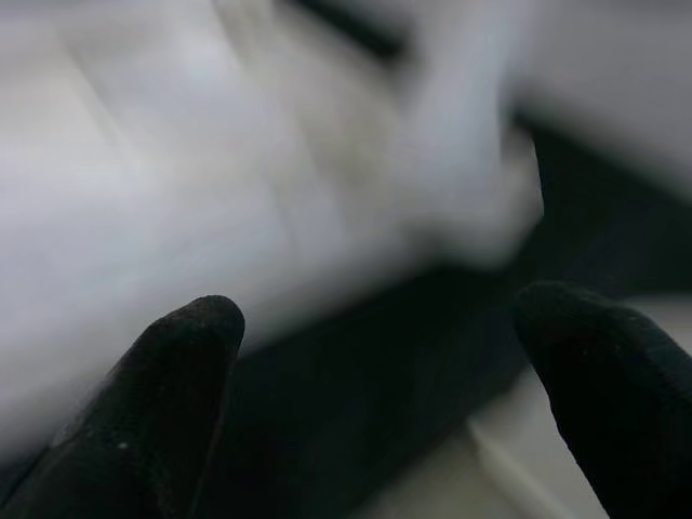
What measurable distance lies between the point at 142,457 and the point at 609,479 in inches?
2.76

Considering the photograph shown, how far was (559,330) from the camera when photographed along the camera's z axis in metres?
0.083

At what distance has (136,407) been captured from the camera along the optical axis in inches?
2.39

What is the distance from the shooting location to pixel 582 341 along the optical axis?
76mm

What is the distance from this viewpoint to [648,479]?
0.062 meters

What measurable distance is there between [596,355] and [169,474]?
69mm

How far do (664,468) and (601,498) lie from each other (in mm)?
16

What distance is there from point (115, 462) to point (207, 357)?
0.086 ft

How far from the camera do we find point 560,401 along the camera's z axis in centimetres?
8.2

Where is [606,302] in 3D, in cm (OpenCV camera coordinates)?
(4.6, 0.8, 7.8)

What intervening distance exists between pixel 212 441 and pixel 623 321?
0.081 metres

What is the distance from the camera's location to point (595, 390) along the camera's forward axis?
0.072 metres

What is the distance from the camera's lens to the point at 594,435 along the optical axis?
0.237 feet

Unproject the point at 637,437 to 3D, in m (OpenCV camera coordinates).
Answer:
(0.042, 0.026, 0.063)

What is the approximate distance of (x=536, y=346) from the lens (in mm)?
91

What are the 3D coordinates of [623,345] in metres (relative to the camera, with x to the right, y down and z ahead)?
(0.042, 0.013, 0.067)

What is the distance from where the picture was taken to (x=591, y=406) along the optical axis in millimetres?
73
